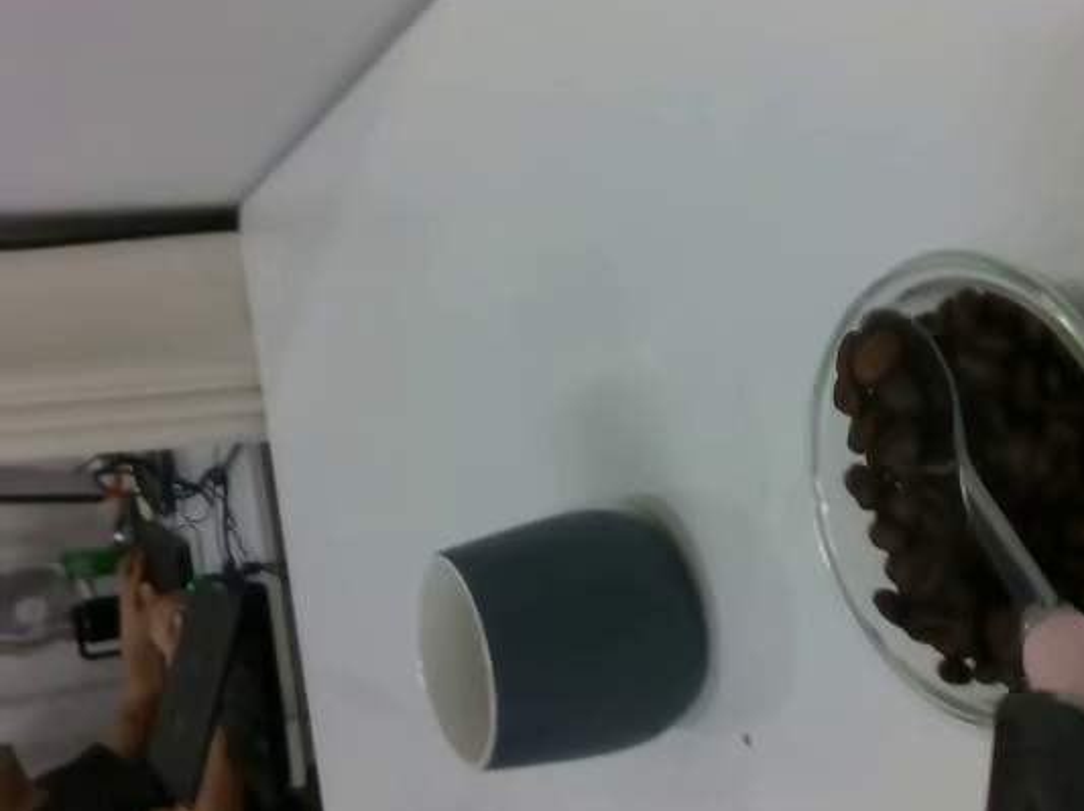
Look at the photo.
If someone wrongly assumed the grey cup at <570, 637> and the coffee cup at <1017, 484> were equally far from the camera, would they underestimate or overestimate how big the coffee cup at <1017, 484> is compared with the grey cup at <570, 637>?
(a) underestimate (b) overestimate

b

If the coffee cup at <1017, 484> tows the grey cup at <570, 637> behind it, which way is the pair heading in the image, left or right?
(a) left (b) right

b

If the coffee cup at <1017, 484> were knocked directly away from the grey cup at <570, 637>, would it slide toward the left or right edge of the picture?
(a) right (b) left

a

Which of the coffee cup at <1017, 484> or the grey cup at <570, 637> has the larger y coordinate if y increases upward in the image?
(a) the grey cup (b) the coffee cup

b

